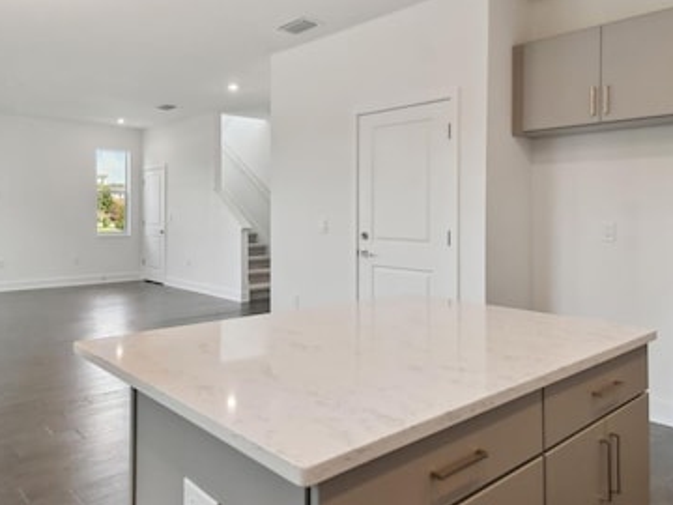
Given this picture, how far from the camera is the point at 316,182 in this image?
475cm

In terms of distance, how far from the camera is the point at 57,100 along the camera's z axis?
6.79 m

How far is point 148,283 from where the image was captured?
29.7 ft

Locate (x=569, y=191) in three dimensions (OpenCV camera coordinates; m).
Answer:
(1.53, -0.42, 3.92)

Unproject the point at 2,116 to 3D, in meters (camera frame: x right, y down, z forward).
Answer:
(-5.11, -2.07, 7.61)

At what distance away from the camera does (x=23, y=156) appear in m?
7.88

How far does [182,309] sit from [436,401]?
602cm

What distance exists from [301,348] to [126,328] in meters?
4.61

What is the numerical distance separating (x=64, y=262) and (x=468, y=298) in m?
7.11

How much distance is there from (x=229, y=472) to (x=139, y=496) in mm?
466

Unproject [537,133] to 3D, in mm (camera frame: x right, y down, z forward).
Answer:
(1307, -804, 3824)

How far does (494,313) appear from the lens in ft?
7.10

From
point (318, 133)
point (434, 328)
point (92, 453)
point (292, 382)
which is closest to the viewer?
point (292, 382)

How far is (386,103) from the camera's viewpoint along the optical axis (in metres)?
4.13

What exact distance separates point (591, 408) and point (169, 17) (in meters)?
3.73

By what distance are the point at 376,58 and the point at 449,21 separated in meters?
0.64

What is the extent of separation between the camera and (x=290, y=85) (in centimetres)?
489

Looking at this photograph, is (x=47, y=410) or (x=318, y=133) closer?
(x=47, y=410)

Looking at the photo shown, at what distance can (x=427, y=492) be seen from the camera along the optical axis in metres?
1.11

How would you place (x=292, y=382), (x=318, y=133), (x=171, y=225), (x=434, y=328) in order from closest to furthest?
1. (x=292, y=382)
2. (x=434, y=328)
3. (x=318, y=133)
4. (x=171, y=225)

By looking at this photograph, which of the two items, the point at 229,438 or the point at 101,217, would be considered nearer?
the point at 229,438

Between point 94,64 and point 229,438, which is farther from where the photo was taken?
point 94,64

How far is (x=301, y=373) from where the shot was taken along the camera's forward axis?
1322 mm
